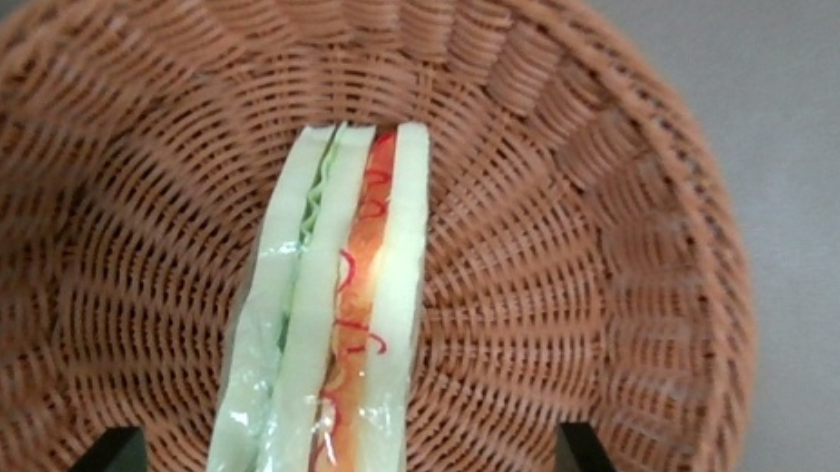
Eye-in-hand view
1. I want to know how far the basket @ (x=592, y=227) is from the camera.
10.7 inches
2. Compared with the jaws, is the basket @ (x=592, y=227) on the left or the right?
right
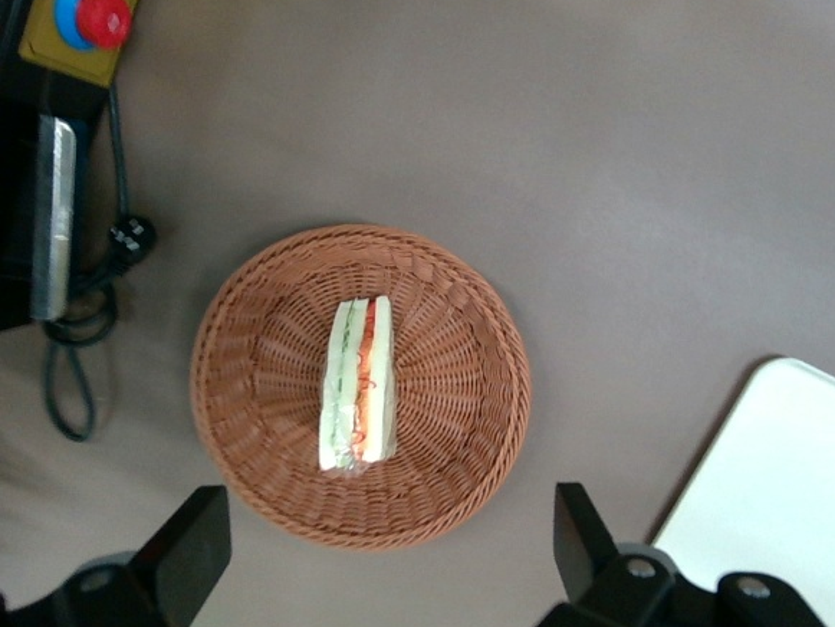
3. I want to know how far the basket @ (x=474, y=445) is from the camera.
20.4 inches
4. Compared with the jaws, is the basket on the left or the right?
right
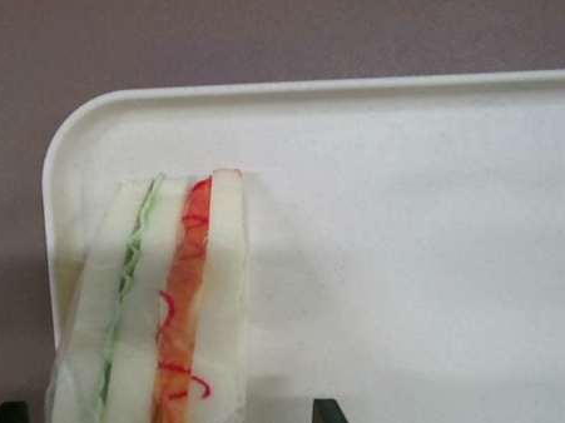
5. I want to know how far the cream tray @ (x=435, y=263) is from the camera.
7.3 inches
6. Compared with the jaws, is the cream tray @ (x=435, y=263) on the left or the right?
right
